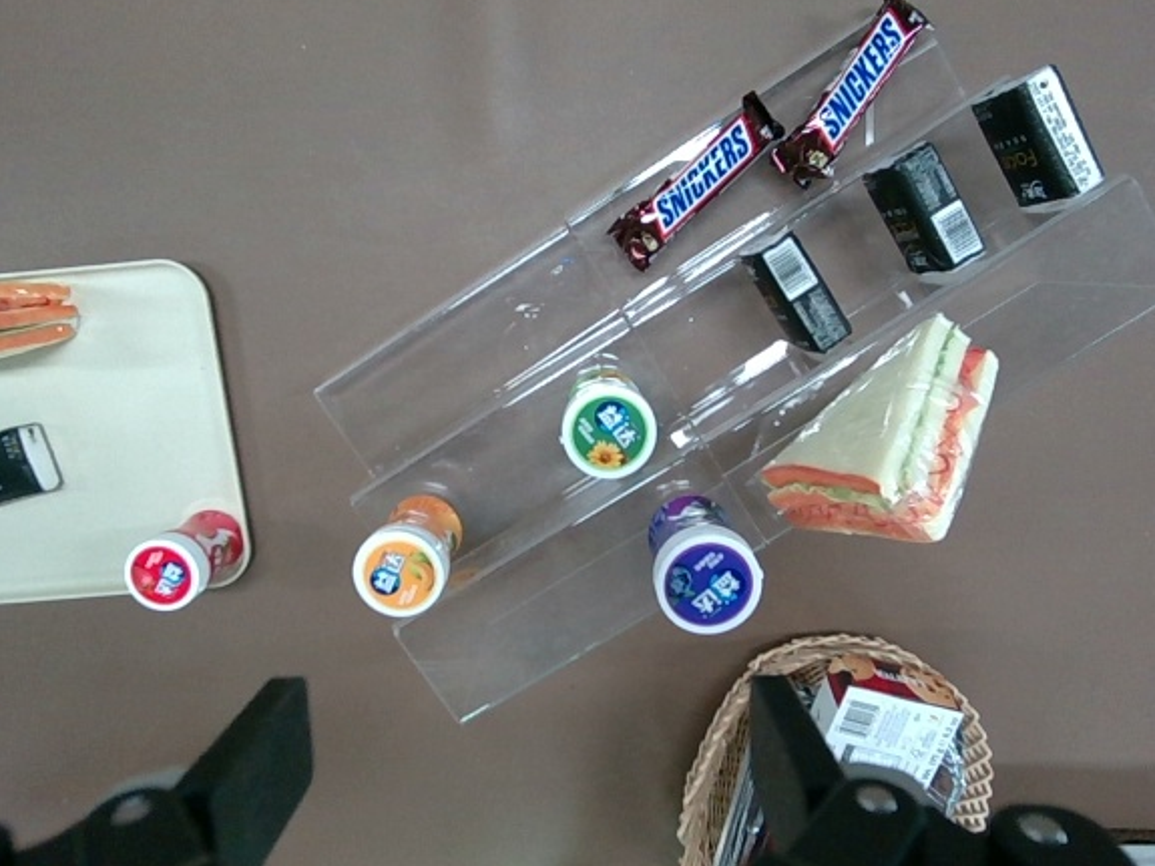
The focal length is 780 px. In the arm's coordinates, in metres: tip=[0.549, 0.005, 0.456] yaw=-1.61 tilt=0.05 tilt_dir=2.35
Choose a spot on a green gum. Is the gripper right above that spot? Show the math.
Green gum: at (609, 428)
Where the gripper would land: (587, 428)
Gap right in the image ~ 0.013 m
Gap up in the image ~ 0.000 m
Image right, in the arm's axes = (cos(yaw), sin(yaw)) = (cos(-1.61), sin(-1.61)) = (-0.039, -0.999)
Image up, in the arm's axes = (-sin(yaw), cos(yaw)) = (0.999, -0.039)
Move = gap right * image right + gap up * image up = 0.013 * (-0.039, -0.999) + 0.000 * (0.999, -0.039) = (-0.001, -0.013) m
New position = tip + move = (0.549, 0.005) + (-0.001, -0.013) = (0.548, -0.008) m
Length of the move = sqrt((-0.001)**2 + (-0.013)**2) = 0.013 m
Lined up (within 0.02 m)? 0.013 < 0.02, so yes
